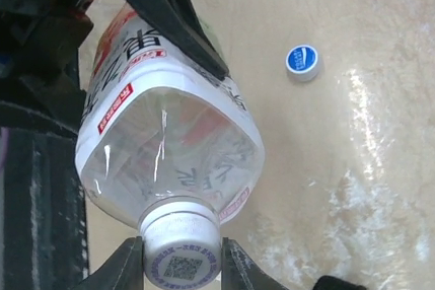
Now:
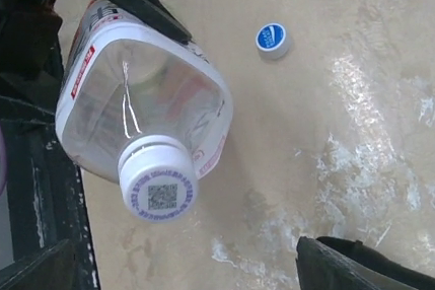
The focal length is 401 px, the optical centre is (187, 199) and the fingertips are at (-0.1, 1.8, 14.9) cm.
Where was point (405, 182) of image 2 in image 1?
[416, 231]
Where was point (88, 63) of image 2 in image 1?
[123, 102]
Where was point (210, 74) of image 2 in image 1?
[246, 128]
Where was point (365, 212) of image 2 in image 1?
[371, 255]
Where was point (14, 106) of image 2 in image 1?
[32, 118]
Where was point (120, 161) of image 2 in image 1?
[146, 220]
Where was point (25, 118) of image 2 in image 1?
[41, 129]
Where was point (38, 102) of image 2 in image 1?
[56, 115]
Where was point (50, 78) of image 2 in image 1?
[69, 81]
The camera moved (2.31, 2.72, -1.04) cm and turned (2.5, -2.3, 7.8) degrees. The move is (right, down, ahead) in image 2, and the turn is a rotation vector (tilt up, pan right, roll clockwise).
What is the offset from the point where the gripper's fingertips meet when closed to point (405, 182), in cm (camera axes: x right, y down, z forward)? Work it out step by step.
In image 1: (416, 231)
Lens distortion: small
Without the rotation = (416, 231) rotated by (-2.5, 2.3, -7.8) degrees = (442, 216)
Parallax in x = 442 - 405 = 37 px
Pixels from centre = 442 - 187 = 255 px
Depth = (focal length × move right - pixels from centre × move ahead) / parallax = (401 × 2.31 - 255 × (-1.04)) / 37 = (926.31 - (-265.2)) / 37 = 1191.51 / 37 = 32.2 cm
Right of the camera ≈ 17.7 cm
Down from the camera ≈ -1.4 cm
Offset = (right, down, depth) - fingertips = (17.7, -1.4, 32.2) - (-0.1, 1.8, 14.9) = (17.8, -3.2, 17.3) cm
Between the fingers? no
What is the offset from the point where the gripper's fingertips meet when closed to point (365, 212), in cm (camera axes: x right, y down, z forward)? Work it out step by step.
In image 1: (371, 255)
Lens distortion: small
Without the rotation = (371, 255) rotated by (-2.5, 2.3, -7.8) degrees = (399, 247)
Parallax in y = 247 - 212 = 35 px
Pixels from centre = 247 - 199 = 48 px
Depth = (focal length × move down - pixels from centre × move ahead) / parallax = (401 × 2.72 - 48 × (-1.04)) / 35 = (1090.72 - (-49.92)) / 35 = 1140.64 / 35 = 32.6 cm
Right of the camera = (x - centre x) × depth / focal length = (365 - 187) × 32.6 / 401 = 14.5 cm
Down from the camera = (y - centre y) × depth / focal length = (212 - 199) × 32.6 / 401 = 1.1 cm
Offset = (right, down, depth) - fingertips = (14.5, 1.1, 32.6) - (-0.1, 1.8, 14.9) = (14.6, -0.7, 17.7) cm
Between the fingers? no
